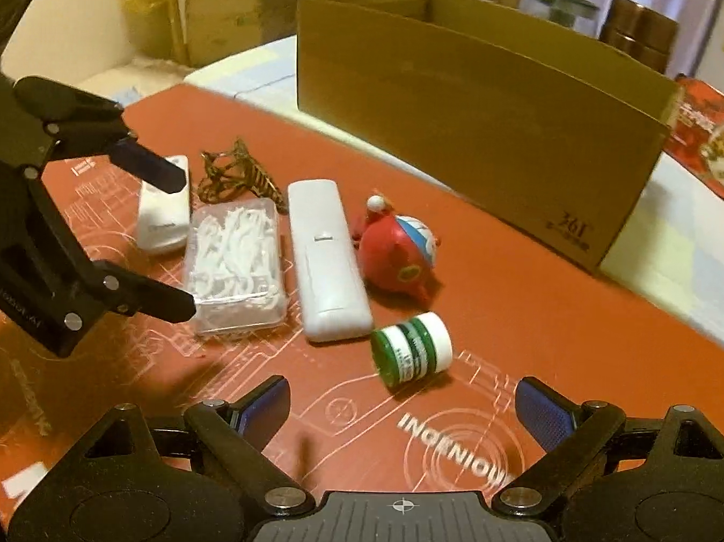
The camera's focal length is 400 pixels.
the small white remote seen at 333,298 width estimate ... 3.6 centimetres
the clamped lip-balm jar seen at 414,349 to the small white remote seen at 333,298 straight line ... 5.6 centimetres
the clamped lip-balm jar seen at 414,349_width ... 2.8 centimetres
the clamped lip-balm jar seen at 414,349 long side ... 4.0 centimetres
